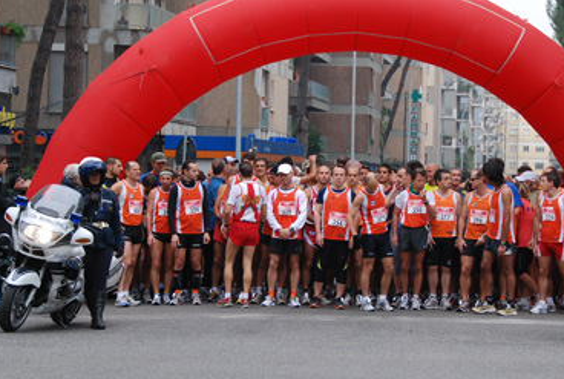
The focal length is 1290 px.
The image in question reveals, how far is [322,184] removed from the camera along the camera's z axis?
1712 cm

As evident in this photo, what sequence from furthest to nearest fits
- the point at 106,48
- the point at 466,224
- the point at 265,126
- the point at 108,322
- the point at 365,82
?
the point at 365,82 → the point at 265,126 → the point at 106,48 → the point at 466,224 → the point at 108,322

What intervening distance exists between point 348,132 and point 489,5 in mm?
53504

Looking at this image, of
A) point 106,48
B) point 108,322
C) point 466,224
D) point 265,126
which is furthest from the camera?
point 265,126

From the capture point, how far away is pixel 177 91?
18.5 meters

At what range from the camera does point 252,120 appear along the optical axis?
5156cm

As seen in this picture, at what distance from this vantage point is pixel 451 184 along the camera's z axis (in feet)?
55.7

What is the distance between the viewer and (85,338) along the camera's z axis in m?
12.4

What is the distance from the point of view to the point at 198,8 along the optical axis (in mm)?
18655

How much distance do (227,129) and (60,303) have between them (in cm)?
3293

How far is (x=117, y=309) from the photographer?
16.2 meters

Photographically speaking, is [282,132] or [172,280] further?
[282,132]

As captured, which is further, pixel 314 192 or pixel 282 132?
pixel 282 132

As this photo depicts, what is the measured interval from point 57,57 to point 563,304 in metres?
27.9

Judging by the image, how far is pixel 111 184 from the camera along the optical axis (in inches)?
683

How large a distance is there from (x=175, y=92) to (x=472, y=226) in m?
4.82

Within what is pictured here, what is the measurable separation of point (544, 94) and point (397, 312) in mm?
4072

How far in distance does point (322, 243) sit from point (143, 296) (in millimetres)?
2517

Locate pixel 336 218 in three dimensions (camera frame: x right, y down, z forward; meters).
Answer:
(0.70, 0.37, 16.53)

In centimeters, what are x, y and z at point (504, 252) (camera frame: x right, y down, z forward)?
(282, 80, 1616)

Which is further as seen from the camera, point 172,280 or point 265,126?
point 265,126

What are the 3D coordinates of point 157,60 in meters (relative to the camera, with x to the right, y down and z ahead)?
(-1.75, -1.81, 18.16)

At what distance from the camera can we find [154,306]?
658 inches
